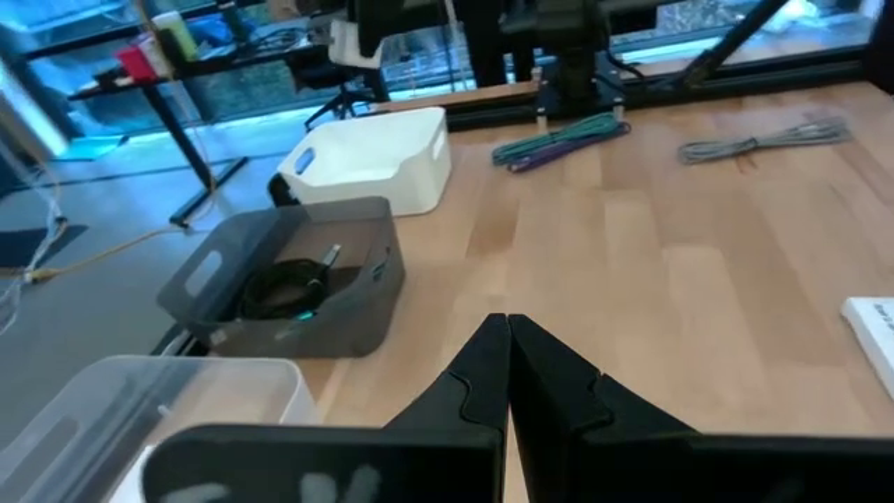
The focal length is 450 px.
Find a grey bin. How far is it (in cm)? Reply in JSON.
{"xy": [261, 238], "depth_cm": 52.0}
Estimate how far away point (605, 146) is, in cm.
58.6
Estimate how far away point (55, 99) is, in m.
3.856
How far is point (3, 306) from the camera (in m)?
2.396
